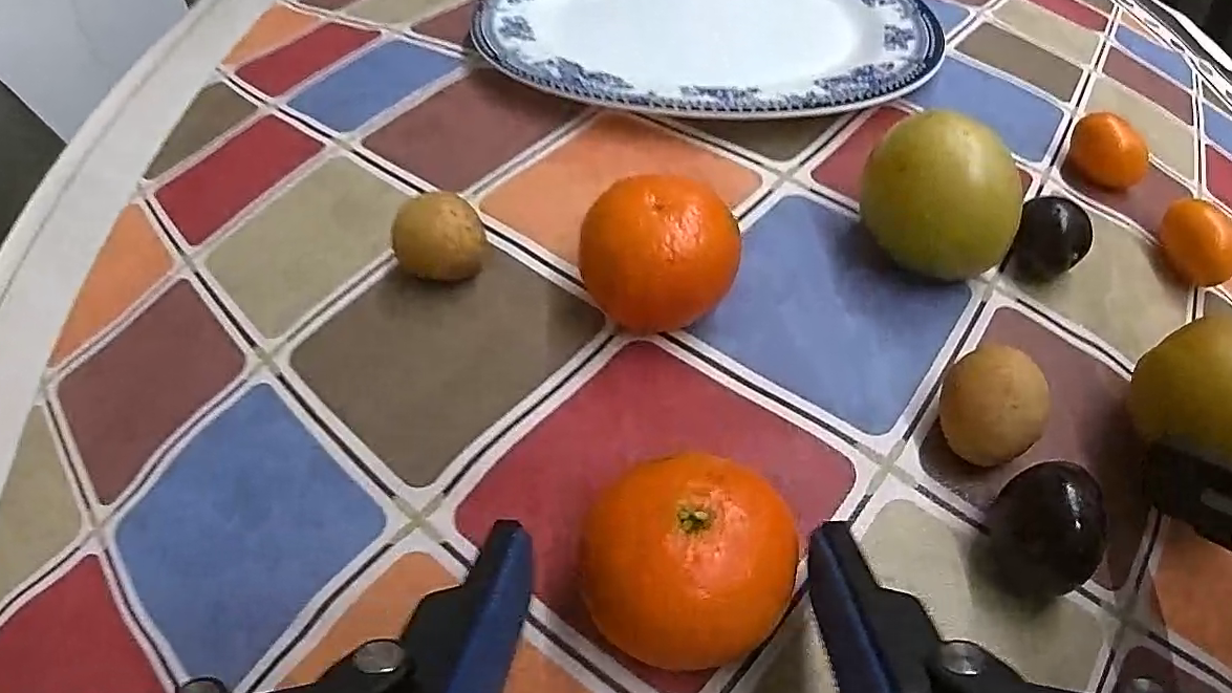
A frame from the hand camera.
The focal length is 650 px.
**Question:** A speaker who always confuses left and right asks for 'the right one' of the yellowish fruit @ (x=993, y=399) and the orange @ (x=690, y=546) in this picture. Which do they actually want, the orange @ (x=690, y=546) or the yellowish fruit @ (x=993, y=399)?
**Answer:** the orange

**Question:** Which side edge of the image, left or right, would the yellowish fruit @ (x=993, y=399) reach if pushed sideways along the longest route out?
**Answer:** left

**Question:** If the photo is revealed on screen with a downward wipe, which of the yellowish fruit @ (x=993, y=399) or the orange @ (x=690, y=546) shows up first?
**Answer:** the yellowish fruit

